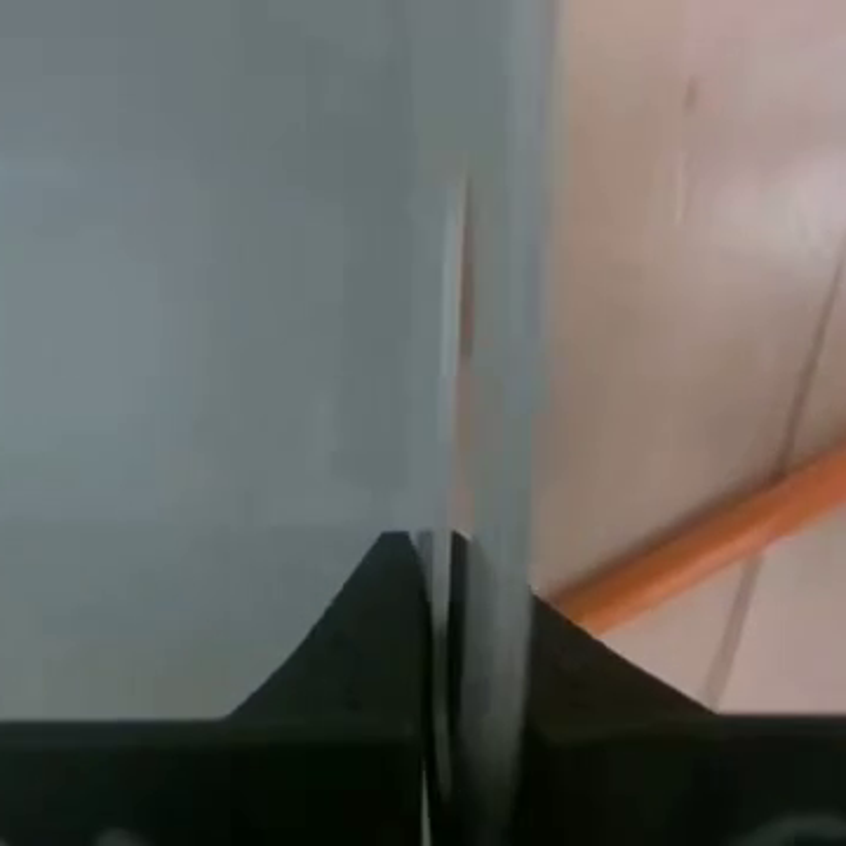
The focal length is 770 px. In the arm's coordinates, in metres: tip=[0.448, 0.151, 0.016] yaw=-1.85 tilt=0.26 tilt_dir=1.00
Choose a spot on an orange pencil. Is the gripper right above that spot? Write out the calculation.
Orange pencil: at (837, 480)
Going straight down, the gripper lands at: (432, 523)
Offset right in the picture ~ 0.060 m
Offset up in the picture ~ 0.010 m
Picture right, in the arm's axes = (cos(yaw), sin(yaw)) = (cos(-1.85), sin(-1.85)) = (-0.276, -0.961)
Picture up, in the arm's axes = (-sin(yaw), cos(yaw)) = (0.961, -0.276)
Move = offset right * picture right + offset up * picture up = 0.060 * (-0.276, -0.961) + 0.010 * (0.961, -0.276) = (-0.007, -0.060) m
Goal = tip + move = (0.448, 0.151) + (-0.007, -0.060) = (0.441, 0.091) m
Distance to move = sqrt((-0.007)**2 + (-0.060)**2) = 0.060 m
Lined up (within 0.02 m)? 0.060 >= 0.02, so no
